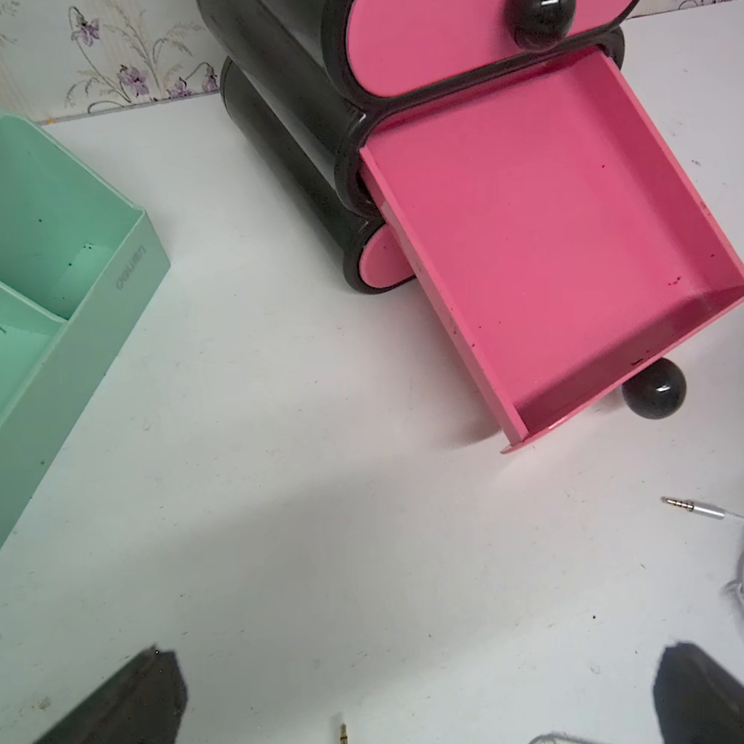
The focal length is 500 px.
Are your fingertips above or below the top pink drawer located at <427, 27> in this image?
below
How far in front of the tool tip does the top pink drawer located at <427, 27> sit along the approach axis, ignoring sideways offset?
about 0.18 m
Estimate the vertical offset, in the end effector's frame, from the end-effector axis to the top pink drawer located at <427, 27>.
up by 0.12 m
